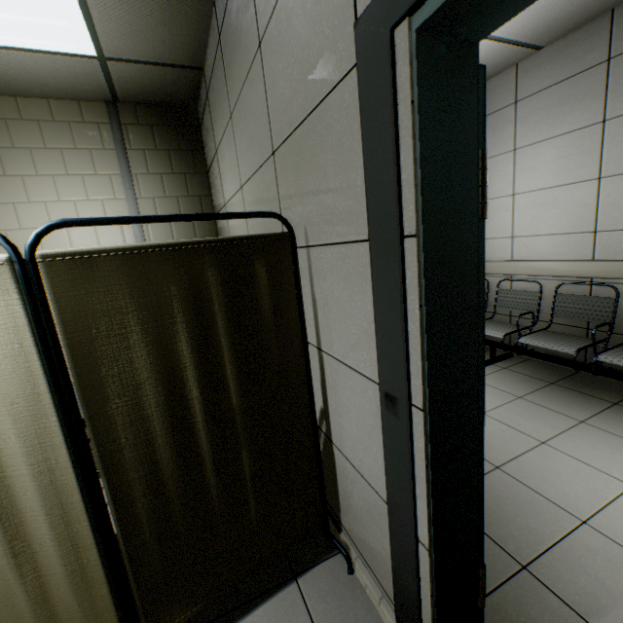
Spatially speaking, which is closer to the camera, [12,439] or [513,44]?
[12,439]

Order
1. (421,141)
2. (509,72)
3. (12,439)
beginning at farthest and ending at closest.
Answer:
(509,72) > (12,439) > (421,141)

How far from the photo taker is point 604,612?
130 centimetres

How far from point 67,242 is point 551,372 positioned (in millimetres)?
5344

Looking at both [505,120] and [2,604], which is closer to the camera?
[2,604]

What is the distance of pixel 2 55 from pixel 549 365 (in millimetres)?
5811

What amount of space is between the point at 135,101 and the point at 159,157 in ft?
1.77

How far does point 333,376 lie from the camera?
1.42 metres

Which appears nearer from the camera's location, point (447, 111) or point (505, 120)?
point (447, 111)

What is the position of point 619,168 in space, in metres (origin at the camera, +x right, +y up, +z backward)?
(2.75, 1.27, -2.78)

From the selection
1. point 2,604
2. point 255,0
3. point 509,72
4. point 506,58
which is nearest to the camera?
point 2,604

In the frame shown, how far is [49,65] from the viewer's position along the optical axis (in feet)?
8.36

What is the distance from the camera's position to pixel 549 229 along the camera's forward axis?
3377mm

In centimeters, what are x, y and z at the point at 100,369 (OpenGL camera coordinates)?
(-70, -19, -104)

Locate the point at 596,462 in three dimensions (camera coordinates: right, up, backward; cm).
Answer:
(191, -101, -209)

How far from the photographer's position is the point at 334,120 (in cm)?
104

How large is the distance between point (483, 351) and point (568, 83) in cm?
360

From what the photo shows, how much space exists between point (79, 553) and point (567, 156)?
15.1ft

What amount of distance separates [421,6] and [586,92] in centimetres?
350

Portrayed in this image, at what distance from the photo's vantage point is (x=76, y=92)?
9.77ft

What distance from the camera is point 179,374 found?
117 centimetres

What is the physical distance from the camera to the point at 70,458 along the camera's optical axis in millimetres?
1026

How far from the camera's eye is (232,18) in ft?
5.96
